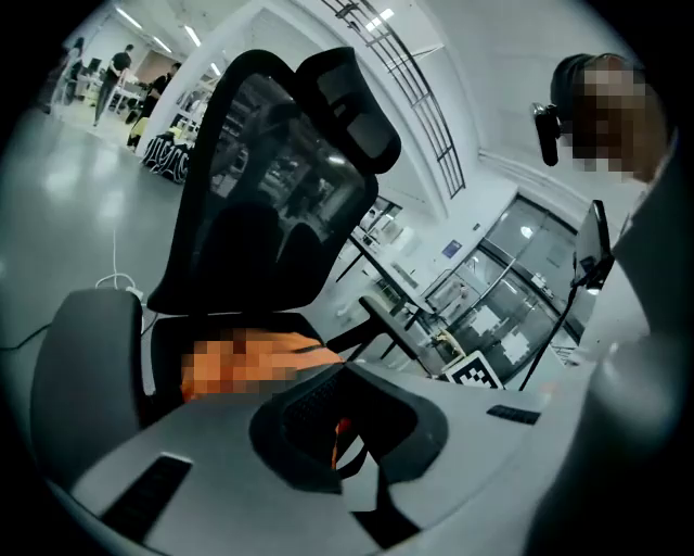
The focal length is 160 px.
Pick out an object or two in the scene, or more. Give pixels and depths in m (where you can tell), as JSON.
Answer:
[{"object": "bag", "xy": [249, 364]}, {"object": "backrest", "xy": [270, 196], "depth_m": 0.295}]

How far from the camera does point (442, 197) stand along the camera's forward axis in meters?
3.31

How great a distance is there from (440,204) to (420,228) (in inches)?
35.86

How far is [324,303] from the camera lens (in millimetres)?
1765

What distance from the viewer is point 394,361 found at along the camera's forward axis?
5.500ft

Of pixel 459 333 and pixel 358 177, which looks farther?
pixel 459 333

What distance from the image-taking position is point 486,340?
9.053 feet

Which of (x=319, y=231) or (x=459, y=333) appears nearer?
(x=319, y=231)

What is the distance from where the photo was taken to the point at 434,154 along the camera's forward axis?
8.826 feet

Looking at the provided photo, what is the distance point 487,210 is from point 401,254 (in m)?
2.51

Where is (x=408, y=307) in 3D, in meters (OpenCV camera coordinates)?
(1.363, 0.697, 3.498)

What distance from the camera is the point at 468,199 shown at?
11.511ft

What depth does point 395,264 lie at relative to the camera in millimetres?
4303

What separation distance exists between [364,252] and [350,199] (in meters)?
0.88

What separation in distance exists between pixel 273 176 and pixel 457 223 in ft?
15.13

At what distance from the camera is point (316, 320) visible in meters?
1.44

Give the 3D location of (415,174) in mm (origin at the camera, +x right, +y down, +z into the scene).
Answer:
(1369, -2048, 2820)

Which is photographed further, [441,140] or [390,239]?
[390,239]
